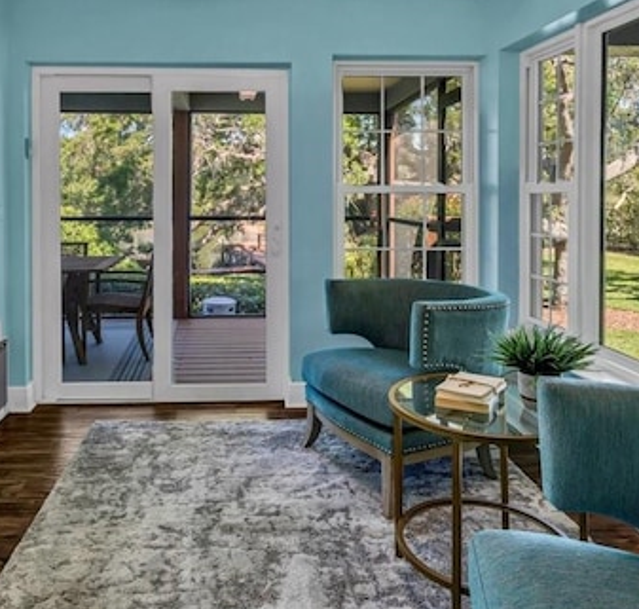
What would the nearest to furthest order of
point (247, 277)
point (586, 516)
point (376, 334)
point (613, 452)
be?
point (613, 452) → point (586, 516) → point (376, 334) → point (247, 277)

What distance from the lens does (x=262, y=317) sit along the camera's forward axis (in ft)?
14.4

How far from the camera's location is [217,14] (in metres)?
3.92

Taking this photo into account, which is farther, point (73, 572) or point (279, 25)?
point (279, 25)

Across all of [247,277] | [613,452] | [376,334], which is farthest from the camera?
[247,277]

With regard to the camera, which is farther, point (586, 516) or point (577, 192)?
point (577, 192)

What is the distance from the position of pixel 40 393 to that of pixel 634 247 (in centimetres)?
336

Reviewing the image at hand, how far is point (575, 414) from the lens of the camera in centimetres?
161

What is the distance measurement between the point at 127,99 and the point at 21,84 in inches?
24.0

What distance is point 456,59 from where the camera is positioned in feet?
13.6

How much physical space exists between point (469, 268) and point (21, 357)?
2.77 metres

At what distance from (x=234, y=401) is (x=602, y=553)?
2981 millimetres

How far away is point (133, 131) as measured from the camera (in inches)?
162

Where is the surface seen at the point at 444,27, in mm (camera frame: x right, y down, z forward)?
(726, -1628, 4057)

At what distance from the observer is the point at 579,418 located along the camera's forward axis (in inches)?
63.2

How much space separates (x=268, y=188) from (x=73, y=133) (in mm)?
1229

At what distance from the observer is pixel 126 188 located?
414 centimetres

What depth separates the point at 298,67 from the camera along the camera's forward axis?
402 cm

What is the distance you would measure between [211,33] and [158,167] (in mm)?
845

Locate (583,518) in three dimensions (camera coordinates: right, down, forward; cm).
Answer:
(71, 57, 197)

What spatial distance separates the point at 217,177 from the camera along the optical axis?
4.23m

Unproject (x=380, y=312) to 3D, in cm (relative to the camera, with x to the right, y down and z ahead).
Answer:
(30, 3, 361)
